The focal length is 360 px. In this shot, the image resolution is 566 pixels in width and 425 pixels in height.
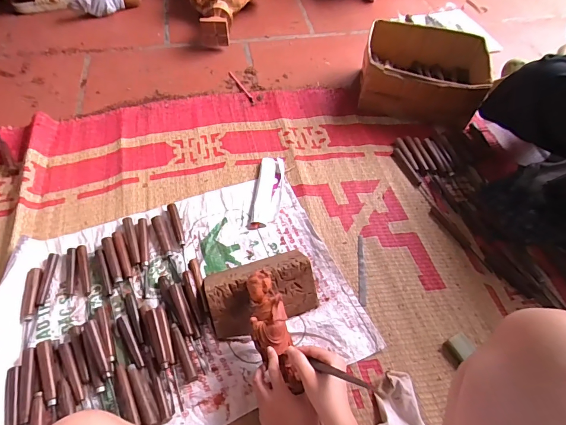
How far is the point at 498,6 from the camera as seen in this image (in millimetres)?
1336

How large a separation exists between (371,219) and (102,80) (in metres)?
0.89

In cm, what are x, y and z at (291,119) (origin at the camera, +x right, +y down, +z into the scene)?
(2.2, -26.0, 99.7)

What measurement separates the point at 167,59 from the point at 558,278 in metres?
1.24

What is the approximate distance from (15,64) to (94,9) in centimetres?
32.8

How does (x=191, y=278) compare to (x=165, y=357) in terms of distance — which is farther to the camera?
(x=191, y=278)

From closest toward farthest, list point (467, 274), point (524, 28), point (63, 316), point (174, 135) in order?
point (63, 316)
point (467, 274)
point (174, 135)
point (524, 28)

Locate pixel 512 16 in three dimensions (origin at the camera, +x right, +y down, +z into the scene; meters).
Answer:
(0.838, -0.712, 1.295)

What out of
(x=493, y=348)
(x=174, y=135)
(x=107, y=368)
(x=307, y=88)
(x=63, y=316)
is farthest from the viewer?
(x=307, y=88)

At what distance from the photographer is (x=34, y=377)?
0.61m

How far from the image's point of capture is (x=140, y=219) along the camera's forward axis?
793 mm

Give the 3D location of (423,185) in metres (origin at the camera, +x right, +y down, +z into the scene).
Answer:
(0.353, -0.068, 0.891)

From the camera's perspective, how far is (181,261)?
754 mm

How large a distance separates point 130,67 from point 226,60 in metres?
0.30

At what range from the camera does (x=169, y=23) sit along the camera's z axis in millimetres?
1256

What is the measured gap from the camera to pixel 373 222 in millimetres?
835

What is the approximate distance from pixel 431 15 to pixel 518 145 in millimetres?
612

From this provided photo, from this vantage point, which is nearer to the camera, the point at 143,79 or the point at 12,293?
the point at 12,293

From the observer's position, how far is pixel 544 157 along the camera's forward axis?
94.2 centimetres

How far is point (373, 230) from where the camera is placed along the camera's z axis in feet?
2.69

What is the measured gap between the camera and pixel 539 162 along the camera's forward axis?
923mm

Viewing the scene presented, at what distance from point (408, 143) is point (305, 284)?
50.7cm

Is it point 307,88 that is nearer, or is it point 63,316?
point 63,316
